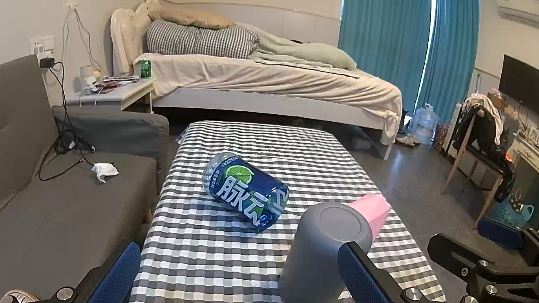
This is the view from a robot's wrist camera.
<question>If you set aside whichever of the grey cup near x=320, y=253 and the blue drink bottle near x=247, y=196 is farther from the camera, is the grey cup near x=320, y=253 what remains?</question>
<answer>Yes.</answer>
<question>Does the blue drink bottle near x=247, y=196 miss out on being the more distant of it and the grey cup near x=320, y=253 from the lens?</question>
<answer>No.</answer>
